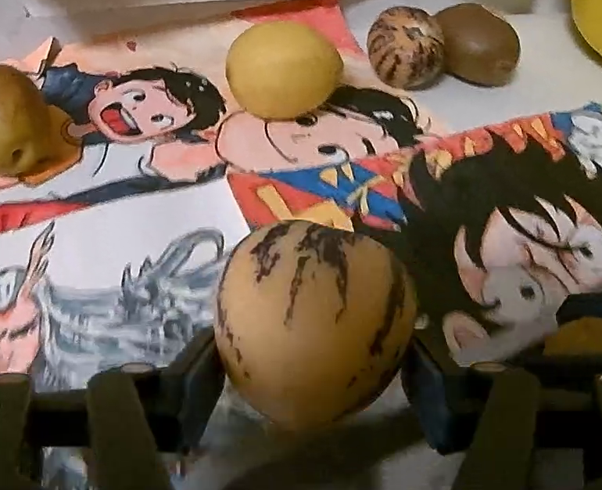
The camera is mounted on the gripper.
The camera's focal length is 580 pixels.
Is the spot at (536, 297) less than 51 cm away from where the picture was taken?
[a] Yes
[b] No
[a]
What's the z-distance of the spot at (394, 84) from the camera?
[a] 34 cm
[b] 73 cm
[a]
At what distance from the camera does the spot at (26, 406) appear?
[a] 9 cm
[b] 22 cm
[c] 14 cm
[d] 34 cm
[a]
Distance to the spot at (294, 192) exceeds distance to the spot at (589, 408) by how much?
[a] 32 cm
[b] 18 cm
[b]
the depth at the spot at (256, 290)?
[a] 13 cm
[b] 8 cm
[a]
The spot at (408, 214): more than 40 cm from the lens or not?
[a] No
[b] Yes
[a]
